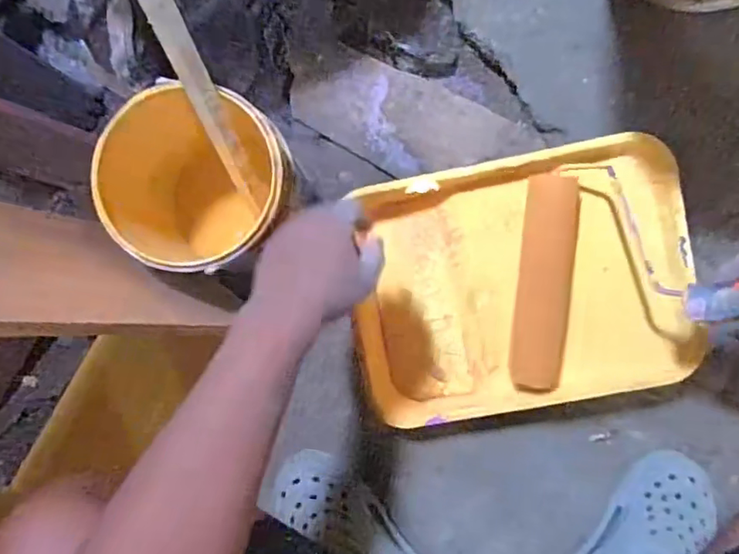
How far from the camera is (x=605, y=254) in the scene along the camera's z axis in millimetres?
633

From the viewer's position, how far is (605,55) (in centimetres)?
64.1

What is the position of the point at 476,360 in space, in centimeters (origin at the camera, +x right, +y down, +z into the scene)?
(13.2, 10.3, 67.0)

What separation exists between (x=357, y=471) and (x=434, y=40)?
1.848 feet

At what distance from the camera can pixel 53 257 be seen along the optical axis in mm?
609

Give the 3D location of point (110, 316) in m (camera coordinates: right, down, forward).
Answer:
(-0.309, 0.048, 0.685)

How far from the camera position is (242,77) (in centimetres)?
73.2

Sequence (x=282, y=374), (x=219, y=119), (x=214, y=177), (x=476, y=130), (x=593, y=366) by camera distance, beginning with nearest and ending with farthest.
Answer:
(x=282, y=374), (x=219, y=119), (x=593, y=366), (x=476, y=130), (x=214, y=177)

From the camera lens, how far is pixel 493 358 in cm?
65.9

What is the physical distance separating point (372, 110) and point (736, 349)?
56.5cm

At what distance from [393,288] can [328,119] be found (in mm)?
240

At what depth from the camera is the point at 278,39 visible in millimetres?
734

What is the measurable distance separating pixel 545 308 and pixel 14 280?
0.562 metres

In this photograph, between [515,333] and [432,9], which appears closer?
[515,333]

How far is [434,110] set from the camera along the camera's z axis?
0.703m

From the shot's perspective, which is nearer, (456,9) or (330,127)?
(456,9)

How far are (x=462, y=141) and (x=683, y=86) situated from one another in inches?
10.58

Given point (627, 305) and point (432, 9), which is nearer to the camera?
point (627, 305)

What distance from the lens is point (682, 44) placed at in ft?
2.028

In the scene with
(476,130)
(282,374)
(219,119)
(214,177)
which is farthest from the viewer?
(214,177)

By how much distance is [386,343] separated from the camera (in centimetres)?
70.1

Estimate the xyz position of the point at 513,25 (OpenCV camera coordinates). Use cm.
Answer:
(17.3, -30.3, 65.4)

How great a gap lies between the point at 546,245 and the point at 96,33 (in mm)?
642
